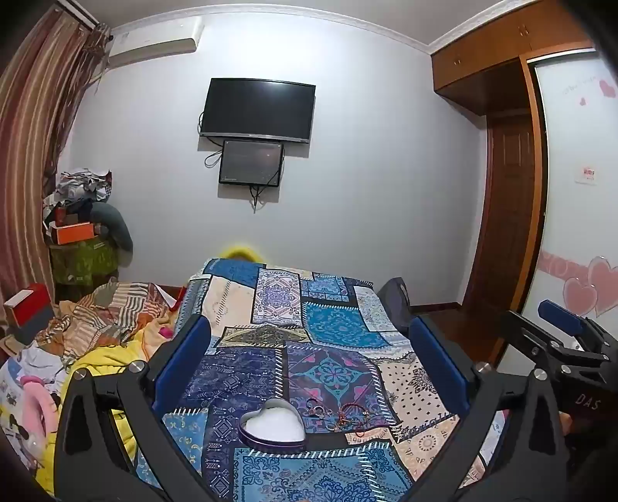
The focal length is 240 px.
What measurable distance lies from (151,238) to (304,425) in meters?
1.662

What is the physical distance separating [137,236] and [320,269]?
140.2 centimetres

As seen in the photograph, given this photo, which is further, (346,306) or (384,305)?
(384,305)

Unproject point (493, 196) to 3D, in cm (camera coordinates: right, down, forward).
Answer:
(168.2, -47.8, 165.9)

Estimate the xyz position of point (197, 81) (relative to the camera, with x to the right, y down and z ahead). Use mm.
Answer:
(-804, -1195, 1243)

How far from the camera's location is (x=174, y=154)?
1.348 m

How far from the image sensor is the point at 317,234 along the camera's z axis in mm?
1671

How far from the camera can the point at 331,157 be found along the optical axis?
1.554 m

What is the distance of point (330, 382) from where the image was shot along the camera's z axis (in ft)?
1.337

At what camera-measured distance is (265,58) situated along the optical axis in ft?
4.216

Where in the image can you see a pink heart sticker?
[579, 294]

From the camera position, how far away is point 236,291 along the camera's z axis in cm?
80.5

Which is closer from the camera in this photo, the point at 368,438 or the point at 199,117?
the point at 368,438

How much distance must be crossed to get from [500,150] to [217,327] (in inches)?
97.54

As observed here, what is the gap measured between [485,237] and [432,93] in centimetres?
139.3

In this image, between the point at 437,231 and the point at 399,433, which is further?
the point at 437,231

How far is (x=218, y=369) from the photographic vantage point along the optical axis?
1.297ft

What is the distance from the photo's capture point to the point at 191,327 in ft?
0.328
